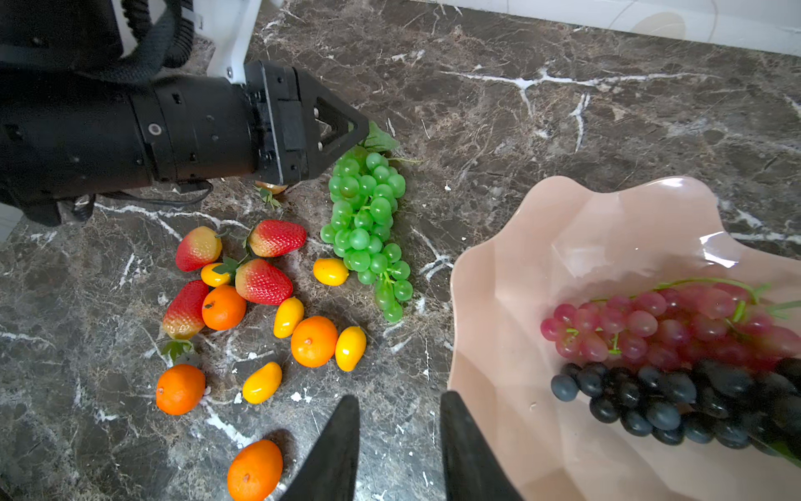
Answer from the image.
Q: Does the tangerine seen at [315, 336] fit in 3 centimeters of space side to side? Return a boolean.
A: False
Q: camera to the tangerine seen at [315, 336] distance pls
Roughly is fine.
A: 26 centimeters
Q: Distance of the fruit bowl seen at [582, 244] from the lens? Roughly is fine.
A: 24 centimeters
